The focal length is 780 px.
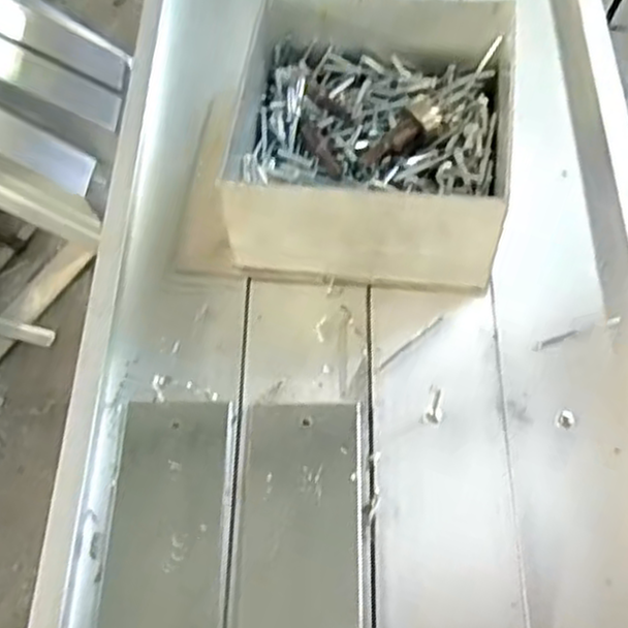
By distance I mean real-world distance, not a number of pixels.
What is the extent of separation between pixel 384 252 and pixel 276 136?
10.7cm

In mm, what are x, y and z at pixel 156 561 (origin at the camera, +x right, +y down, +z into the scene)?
(-79, 125, 383)

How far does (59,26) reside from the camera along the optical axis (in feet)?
3.739

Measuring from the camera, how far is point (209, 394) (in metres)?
0.432

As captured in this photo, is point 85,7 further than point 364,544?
Yes

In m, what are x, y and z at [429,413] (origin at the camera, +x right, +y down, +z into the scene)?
(0.062, 0.054, 0.421)

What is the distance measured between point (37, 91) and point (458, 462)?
887mm

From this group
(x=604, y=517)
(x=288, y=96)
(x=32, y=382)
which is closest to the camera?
(x=604, y=517)

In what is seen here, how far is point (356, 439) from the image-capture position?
413mm

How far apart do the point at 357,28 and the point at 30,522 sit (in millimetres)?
713

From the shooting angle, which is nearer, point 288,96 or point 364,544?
point 364,544

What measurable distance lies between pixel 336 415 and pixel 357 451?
0.025 metres

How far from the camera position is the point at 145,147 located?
1.687ft

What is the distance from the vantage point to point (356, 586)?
1.236 ft

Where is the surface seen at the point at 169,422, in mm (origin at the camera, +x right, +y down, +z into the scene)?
(-79, 60, 423)

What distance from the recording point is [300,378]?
1.432ft

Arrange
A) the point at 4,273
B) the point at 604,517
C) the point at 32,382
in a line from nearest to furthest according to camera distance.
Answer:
the point at 604,517
the point at 32,382
the point at 4,273

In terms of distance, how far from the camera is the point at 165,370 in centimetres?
44.4

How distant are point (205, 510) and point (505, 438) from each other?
16.2 centimetres

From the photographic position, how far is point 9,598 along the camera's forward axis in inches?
34.64

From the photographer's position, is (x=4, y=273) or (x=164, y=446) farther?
(x=4, y=273)

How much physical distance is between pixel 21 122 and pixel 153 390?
0.734 meters

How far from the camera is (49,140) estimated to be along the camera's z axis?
105.1 centimetres
